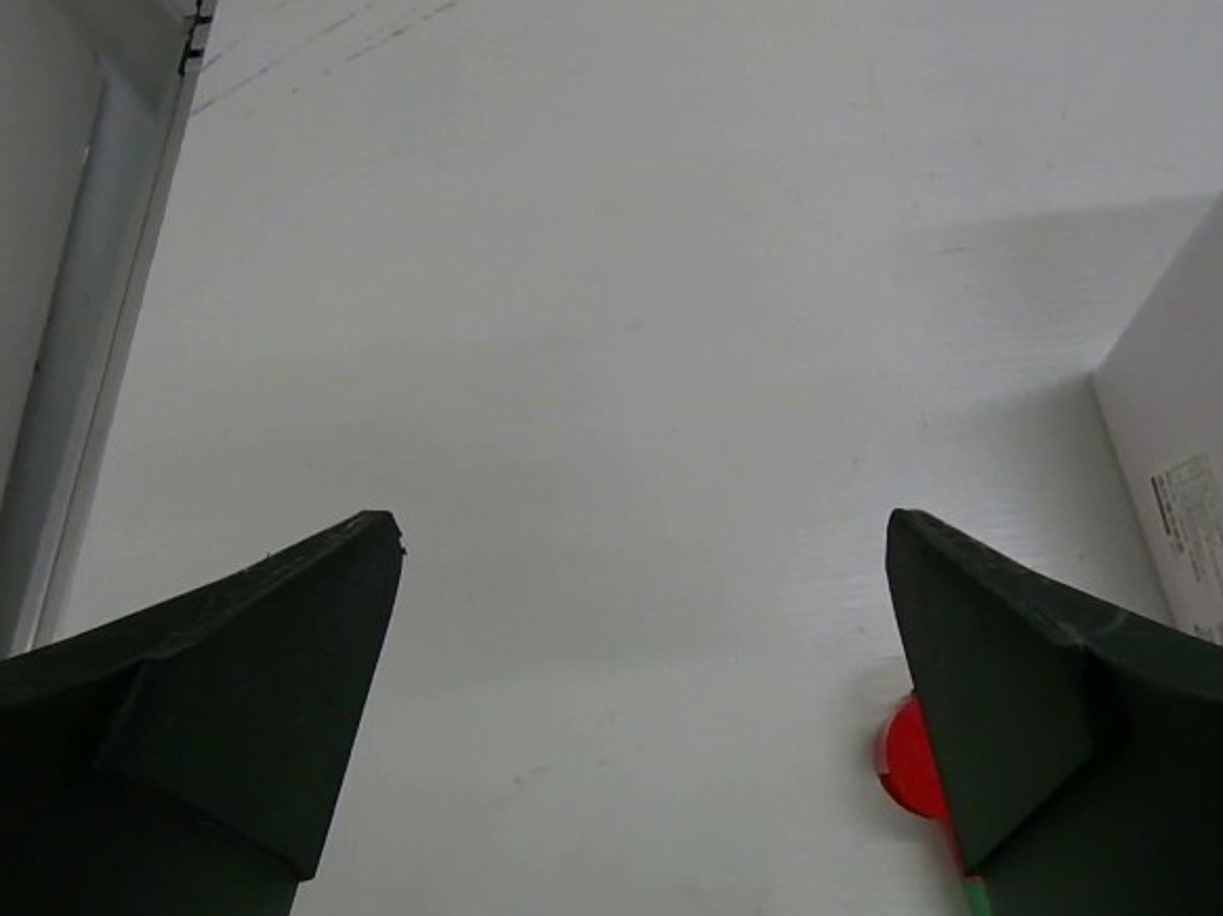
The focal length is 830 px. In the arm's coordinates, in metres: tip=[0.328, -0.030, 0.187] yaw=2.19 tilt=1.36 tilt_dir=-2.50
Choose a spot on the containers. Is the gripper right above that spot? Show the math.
Containers: pixel (1219, 448)
Going straight down, the gripper lands at: (699, 696)
Gap right in the image ~ 0.170 m
Gap up in the image ~ 0.059 m
Image right, in the arm's axes = (cos(yaw), sin(yaw)) = (cos(2.19), sin(2.19)) = (-0.580, 0.814)
Image up, in the arm's axes = (-sin(yaw), cos(yaw)) = (-0.814, -0.580)
Move = gap right * image right + gap up * image up = 0.170 * (-0.580, 0.814) + 0.059 * (-0.814, -0.580) = (-0.147, 0.104) m
Goal = tip + move = (0.328, -0.030) + (-0.147, 0.104) = (0.181, 0.074) m
Distance to move = sqrt((-0.147)**2 + 0.104**2) = 0.180 m
Lined up (within 0.02 m)? 0.180 >= 0.02, so no
